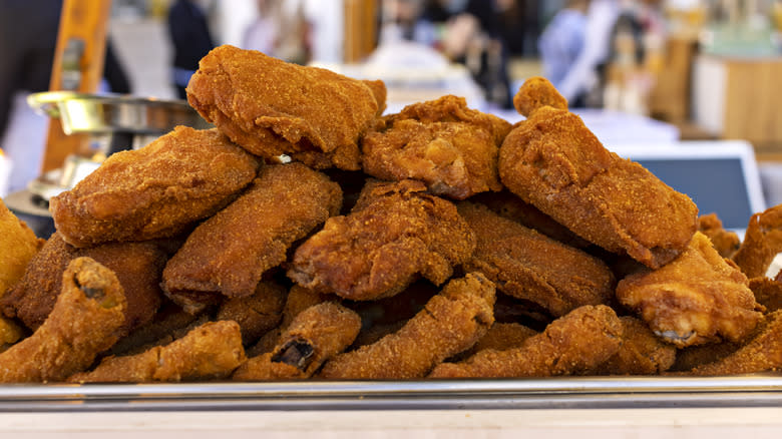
**Question:** Of the blurred monitor screen seen at (708, 176) and the metal bowl seen at (115, 113), which lies nearer to the camera?
**Answer:** That's the metal bowl.

**Question:** Tell me the distance from the camera to the spot at pixel (140, 330).
**Answer:** 31.3 inches or so.

**Question:** how far is the blurred monitor screen seen at (708, 176) from the spot at pixel (30, 311) in real life
**Answer:** Around 32.0 inches.

